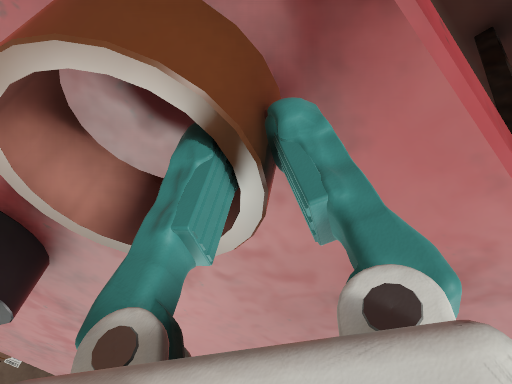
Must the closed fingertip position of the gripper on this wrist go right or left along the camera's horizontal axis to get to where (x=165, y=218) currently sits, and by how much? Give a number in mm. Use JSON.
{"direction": "left", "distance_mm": 21}

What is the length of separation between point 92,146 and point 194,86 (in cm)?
8.8

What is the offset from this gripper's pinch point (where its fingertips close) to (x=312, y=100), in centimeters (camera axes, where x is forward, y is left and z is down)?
(2.8, -2.2, -1.8)

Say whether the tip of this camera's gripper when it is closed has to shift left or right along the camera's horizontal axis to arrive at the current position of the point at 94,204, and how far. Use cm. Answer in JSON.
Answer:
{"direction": "left", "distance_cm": 6.2}

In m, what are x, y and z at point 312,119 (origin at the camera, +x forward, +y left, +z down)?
(0.104, -0.015, -0.019)

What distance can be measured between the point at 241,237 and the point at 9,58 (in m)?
0.081

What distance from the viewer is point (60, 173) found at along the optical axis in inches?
5.73

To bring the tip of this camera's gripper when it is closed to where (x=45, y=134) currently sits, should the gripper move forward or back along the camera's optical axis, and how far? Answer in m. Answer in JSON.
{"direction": "forward", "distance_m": 0.018}

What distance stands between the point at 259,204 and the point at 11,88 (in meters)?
0.077

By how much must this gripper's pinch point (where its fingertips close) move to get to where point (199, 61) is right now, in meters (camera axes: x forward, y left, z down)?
(-0.026, 0.013, -0.015)

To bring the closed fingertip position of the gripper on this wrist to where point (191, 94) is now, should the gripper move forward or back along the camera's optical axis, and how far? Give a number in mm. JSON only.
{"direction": "back", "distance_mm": 30}

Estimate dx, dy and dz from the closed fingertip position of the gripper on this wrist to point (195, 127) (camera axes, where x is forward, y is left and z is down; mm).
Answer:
(-11, 17, -2)

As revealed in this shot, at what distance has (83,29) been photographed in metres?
0.089

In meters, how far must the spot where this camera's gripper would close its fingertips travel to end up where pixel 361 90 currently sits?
0.048

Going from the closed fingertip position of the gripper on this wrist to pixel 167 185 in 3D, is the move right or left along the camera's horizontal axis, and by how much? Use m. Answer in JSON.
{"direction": "left", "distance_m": 0.023}

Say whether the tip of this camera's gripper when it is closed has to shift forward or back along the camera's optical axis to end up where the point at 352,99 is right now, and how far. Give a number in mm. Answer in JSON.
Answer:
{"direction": "forward", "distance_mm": 24}

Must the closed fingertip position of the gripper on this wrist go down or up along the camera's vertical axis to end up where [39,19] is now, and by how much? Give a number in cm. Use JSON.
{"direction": "up", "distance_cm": 2.6}

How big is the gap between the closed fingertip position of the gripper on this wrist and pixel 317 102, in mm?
41

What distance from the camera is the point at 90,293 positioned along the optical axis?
0.341 meters

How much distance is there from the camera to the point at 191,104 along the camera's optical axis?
0.094 metres
